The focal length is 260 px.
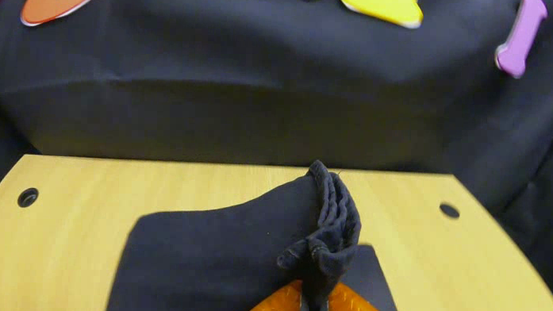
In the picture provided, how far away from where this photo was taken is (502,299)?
21.0cm

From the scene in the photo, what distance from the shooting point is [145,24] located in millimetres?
245

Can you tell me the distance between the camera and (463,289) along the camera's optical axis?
242mm

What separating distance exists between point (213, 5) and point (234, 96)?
0.456ft

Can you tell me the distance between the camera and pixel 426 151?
0.433 meters

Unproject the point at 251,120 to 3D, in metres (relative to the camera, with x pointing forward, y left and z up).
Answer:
(0.354, 0.037, 0.056)

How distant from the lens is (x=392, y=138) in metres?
0.404

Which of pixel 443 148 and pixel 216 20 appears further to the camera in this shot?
pixel 443 148

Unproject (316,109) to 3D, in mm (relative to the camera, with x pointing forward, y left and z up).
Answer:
(352, -54, 74)

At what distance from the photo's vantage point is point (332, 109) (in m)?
0.354

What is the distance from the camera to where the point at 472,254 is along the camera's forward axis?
30.4cm

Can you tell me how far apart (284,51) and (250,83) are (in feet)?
0.208

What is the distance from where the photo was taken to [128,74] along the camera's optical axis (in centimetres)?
28.2

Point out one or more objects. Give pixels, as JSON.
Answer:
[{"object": "dark jeans", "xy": [195, 278]}]

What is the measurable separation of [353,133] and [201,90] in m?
0.240

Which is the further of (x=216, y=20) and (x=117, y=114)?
(x=117, y=114)

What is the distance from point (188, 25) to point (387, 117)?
0.327m
